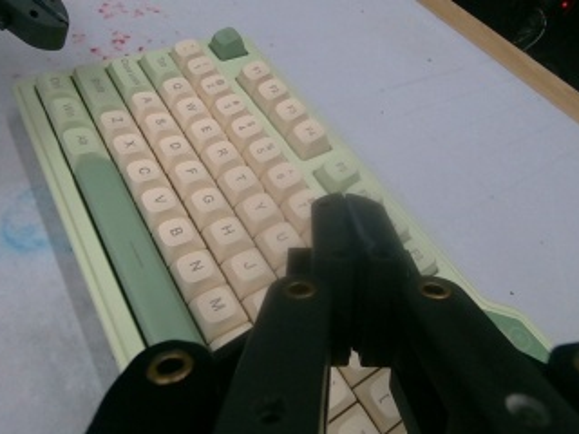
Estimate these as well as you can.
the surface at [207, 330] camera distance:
0.15 meters
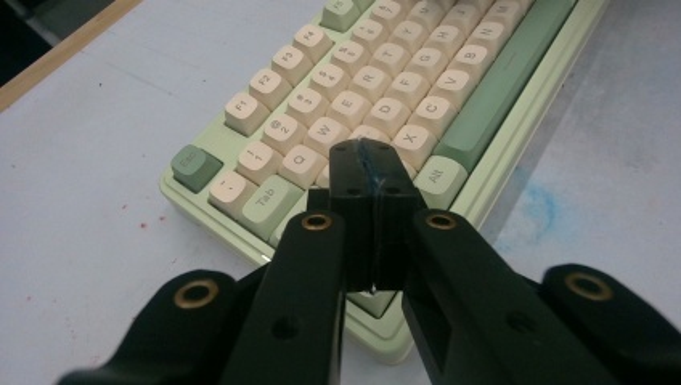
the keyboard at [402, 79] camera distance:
0.17 meters
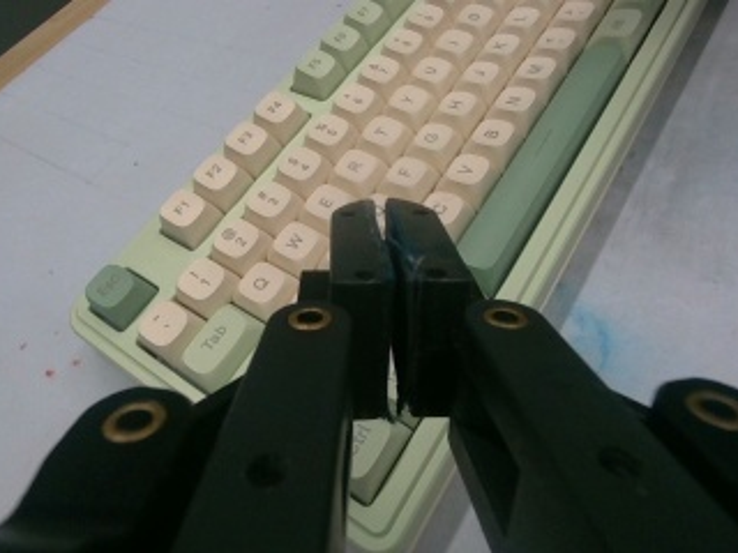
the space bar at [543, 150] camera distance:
0.17 meters
